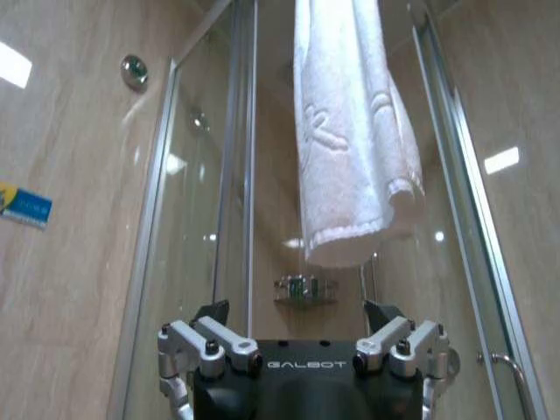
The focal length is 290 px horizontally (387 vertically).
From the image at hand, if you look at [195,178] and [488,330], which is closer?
[488,330]

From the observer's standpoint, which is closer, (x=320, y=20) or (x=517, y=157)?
(x=320, y=20)

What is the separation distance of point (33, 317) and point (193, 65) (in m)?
0.774

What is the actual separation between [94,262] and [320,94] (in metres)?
0.699

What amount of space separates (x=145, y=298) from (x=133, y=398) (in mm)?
198

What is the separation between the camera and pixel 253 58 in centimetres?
79.3

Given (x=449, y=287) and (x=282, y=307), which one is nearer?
(x=449, y=287)

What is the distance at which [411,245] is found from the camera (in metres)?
1.140

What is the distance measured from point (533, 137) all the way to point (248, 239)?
40.71 inches

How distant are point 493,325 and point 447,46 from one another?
105.1cm

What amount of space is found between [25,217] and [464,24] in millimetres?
1665

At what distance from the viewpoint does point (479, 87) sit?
3.722ft

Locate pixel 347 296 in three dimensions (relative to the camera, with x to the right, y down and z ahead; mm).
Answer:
(300, 282, 1305)

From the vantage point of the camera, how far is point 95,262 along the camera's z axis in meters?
0.787

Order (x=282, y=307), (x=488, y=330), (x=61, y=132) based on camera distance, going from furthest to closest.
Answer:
(x=282, y=307) → (x=61, y=132) → (x=488, y=330)

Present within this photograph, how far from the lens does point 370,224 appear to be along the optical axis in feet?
1.505

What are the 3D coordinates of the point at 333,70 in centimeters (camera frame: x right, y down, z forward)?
(9.8, -20.5, 54.1)

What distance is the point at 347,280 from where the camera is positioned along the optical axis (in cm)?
131.7

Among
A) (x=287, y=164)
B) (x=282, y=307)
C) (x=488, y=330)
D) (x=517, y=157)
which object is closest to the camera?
(x=488, y=330)

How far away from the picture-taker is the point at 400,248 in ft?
3.830

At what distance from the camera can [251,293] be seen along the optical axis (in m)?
0.575

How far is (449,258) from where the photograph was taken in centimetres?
105.1

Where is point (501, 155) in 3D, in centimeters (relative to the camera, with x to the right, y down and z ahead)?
(79.6, -16.0, 102.4)
